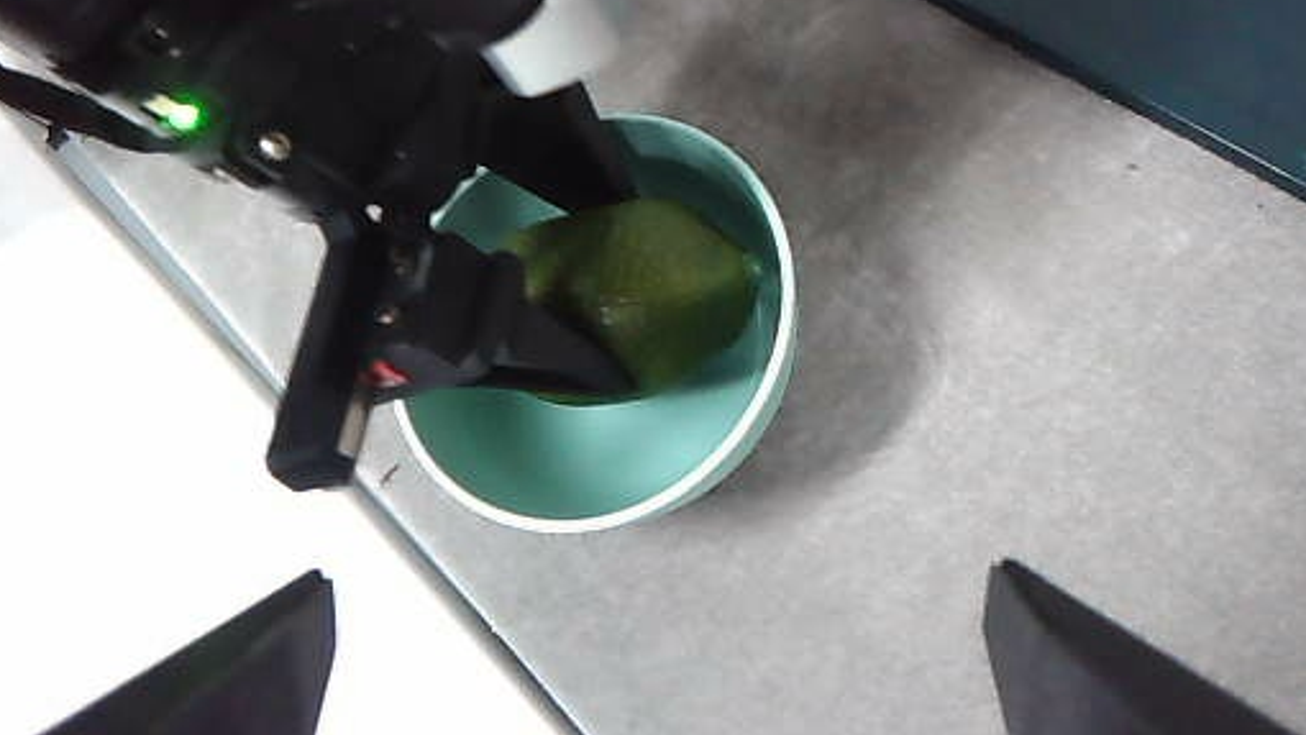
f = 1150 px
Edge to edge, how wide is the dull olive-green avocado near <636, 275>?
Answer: roughly 5 cm
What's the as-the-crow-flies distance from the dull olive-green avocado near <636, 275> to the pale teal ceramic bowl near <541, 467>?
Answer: roughly 8 cm
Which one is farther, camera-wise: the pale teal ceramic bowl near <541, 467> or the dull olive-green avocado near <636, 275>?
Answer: the pale teal ceramic bowl
